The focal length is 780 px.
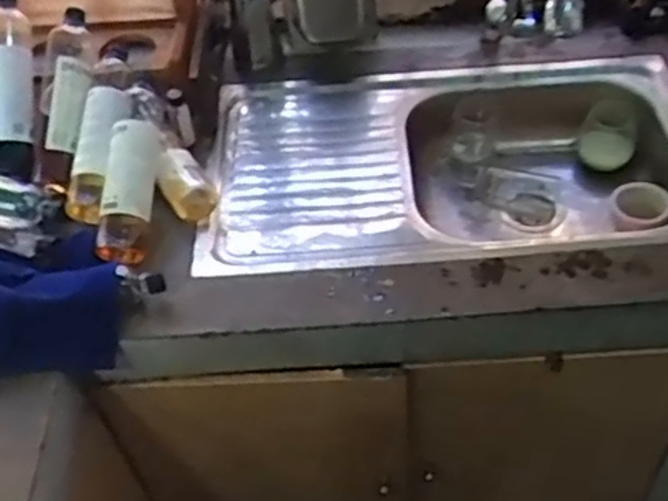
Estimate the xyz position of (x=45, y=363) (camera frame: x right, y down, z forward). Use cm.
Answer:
(-36.4, 14.3, 100.5)

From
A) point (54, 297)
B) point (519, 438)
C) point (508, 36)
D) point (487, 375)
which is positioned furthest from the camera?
point (508, 36)

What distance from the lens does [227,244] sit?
112.3 centimetres

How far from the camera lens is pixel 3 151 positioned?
1.157 metres

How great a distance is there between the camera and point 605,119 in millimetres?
1331

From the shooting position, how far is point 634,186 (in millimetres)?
1166

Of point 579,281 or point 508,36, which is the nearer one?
point 579,281

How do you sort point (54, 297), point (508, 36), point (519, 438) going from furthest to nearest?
1. point (508, 36)
2. point (519, 438)
3. point (54, 297)

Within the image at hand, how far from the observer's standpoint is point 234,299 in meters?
1.021

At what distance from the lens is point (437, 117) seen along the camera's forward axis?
1325mm

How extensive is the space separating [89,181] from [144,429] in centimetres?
37.2

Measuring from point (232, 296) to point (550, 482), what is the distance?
0.669 metres

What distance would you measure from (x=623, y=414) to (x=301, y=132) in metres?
0.684

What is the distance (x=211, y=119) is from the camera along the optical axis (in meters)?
1.253

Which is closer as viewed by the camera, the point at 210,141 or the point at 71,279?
the point at 71,279

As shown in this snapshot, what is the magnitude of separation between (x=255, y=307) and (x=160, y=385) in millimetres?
192

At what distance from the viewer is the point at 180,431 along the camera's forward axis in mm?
1173

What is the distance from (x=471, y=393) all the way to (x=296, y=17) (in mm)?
733

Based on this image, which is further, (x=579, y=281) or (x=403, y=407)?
(x=403, y=407)

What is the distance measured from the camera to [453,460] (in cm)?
125.3

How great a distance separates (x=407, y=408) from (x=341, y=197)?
32.8cm

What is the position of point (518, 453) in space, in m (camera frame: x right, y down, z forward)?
(0.297, 0.328, 1.245)

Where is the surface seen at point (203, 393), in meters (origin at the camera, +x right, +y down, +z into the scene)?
(-0.180, 0.198, 1.087)
